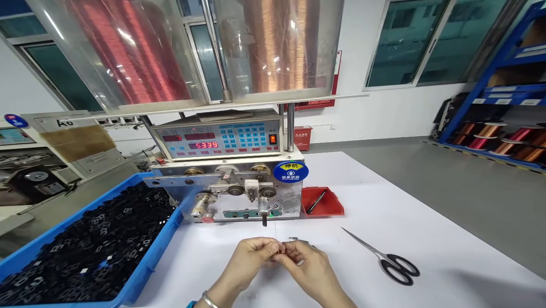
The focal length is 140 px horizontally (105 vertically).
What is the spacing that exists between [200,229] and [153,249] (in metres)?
0.138

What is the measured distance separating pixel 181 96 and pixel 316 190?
1.892ft

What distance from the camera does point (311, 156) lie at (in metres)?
0.904

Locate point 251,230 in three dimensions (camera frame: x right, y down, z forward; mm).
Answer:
(-72, 323, 454)

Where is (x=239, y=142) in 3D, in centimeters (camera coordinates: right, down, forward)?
(-7.4, -3.4, 30.5)

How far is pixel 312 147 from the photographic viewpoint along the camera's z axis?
8.579ft

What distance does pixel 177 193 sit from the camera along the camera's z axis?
1.719ft

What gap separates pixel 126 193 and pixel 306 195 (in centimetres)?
77.7

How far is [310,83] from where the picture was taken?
1.012 ft

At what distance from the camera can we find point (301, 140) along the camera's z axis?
2444mm

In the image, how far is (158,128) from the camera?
271 mm

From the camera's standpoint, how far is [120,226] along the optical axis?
0.411 metres

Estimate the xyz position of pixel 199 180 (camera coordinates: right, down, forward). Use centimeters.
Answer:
(-16.2, 7.9, 30.0)

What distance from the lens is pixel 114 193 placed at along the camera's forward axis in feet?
1.867

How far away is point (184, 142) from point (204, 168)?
0.304ft

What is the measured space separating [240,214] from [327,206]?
299mm

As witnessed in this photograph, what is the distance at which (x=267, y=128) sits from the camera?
0.953 feet

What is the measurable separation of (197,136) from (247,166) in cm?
21.0
